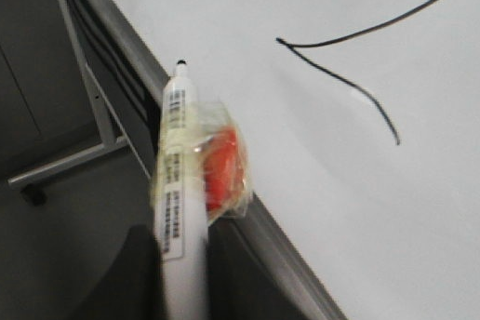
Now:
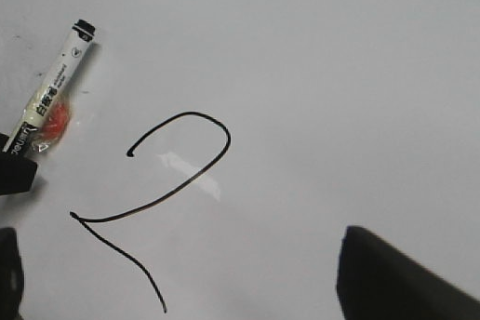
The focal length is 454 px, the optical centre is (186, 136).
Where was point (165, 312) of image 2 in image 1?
[397, 144]
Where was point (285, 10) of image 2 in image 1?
out of view
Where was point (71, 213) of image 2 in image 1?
[277, 39]
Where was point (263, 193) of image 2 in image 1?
out of view
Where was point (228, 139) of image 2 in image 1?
out of view
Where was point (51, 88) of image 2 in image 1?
out of view
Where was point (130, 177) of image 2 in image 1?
out of view
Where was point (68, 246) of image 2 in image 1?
[273, 74]
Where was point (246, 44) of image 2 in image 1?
out of view
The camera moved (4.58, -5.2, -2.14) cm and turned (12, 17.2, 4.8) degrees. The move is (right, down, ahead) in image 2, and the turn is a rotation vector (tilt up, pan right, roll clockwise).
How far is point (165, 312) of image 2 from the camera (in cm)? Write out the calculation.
In image 1: (397, 144)
Lens distortion: small
Without the rotation = (397, 144) rotated by (-12, -17.2, -4.8) degrees = (254, 225)
Disparity in x = 254 - 165 = 89 px
Pixels from centre = 254 - 186 = 68 px
Depth = (focal length * move right - pixels from centre * move ahead) / disparity = (454 * 4.58 - 68 * (-2.14)) / 89 = (2079.32 - (-145.52)) / 89 = 2224.84 / 89 = 25.0 cm
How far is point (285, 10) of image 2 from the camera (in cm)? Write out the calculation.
In image 1: out of view, so can't triangulate
Depth: about 26.9 cm
